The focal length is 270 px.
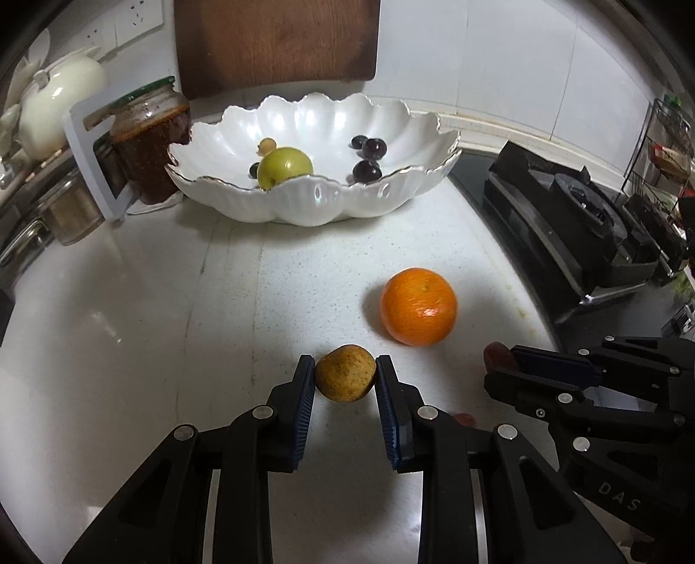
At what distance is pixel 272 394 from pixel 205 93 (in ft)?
1.277

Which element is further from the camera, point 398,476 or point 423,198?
point 423,198

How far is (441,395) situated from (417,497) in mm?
60

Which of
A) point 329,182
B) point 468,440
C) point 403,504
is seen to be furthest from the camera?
point 329,182

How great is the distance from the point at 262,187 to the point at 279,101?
0.644ft

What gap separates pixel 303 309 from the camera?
0.171 m

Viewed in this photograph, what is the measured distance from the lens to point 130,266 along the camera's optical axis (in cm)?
19.5

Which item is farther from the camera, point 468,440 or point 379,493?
point 379,493

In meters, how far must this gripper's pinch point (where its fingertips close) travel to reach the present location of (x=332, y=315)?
0.044

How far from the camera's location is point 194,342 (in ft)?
0.504

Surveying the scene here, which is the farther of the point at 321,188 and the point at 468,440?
the point at 321,188

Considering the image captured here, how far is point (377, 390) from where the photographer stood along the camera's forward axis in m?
0.107

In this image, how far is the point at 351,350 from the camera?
0.113 meters

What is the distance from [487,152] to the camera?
1.131 feet

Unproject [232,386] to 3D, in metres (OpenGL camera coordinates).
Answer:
(-0.064, -0.053, -0.138)

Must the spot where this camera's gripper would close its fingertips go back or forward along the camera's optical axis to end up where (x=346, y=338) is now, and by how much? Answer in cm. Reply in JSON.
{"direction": "forward", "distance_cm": 2.8}

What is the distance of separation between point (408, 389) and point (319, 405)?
0.193 feet

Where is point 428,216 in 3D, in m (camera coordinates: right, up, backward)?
(0.079, 0.073, -0.233)

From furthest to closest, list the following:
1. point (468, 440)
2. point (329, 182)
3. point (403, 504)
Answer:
point (329, 182)
point (403, 504)
point (468, 440)

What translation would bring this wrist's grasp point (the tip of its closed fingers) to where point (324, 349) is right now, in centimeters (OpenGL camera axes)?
(-1.1, 0.3, -2.4)

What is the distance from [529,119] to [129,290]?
66.8 centimetres

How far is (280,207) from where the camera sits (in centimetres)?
15.7

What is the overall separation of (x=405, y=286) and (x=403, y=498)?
0.112m

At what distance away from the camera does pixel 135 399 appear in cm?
12.5

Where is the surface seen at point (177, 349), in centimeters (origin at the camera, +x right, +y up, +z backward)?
(-11.0, -3.6, -15.0)

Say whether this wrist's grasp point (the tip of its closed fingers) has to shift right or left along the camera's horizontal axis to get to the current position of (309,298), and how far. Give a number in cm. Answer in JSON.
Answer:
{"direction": "left", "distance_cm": 2.3}

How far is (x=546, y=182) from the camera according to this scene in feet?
0.789
